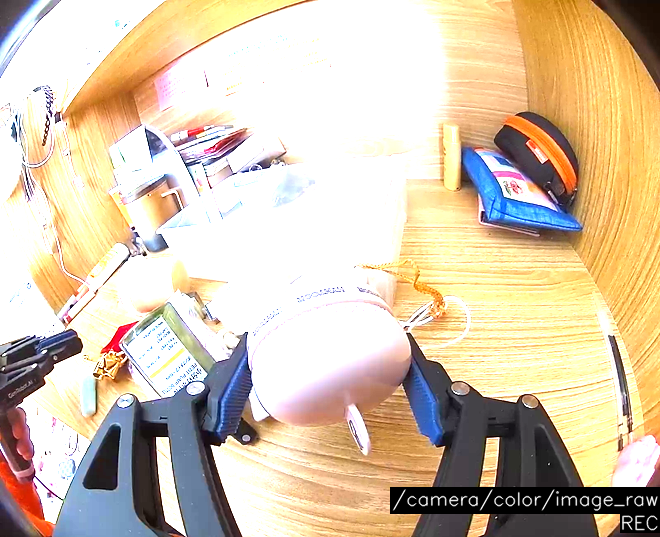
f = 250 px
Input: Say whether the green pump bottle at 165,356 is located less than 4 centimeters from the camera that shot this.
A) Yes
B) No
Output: B
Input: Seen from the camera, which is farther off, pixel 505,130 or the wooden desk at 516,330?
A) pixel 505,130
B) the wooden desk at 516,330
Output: A
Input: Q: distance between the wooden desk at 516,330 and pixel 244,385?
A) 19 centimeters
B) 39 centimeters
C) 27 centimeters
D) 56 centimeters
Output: A
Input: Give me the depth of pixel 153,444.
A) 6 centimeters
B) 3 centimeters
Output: A
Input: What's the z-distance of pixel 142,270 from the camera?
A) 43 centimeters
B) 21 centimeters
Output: B
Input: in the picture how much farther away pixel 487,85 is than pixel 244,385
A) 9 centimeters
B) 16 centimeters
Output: B
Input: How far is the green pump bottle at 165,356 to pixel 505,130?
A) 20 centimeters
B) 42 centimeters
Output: B
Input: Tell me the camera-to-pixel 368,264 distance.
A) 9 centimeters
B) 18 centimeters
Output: B
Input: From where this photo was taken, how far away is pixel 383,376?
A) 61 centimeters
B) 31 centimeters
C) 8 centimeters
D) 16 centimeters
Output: C
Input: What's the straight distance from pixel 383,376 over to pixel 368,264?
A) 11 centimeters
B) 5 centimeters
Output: A
